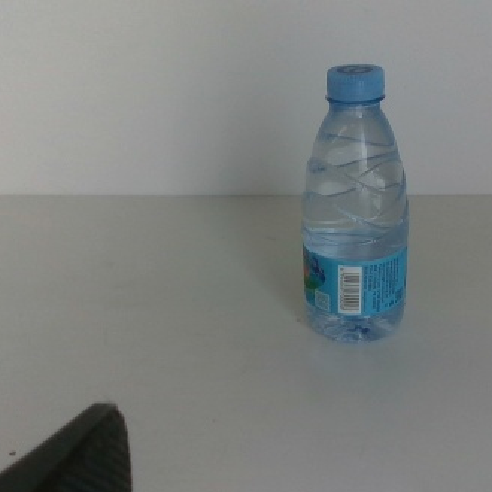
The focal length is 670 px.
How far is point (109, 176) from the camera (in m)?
0.636
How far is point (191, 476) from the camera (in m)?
0.326
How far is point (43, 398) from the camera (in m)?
0.381
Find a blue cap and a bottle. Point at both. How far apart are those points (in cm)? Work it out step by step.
Blue cap: at (354, 81), depth ≈ 34.8 cm
Bottle: at (354, 196), depth ≈ 36.6 cm
Difference across the image ≈ 5.7 cm
Depth difference = 36.6 - 34.8 = 1.8 cm
Total distance = √(difference across the image² + depth difference²) = √(5.7² + 1.8²) = 6.0 cm
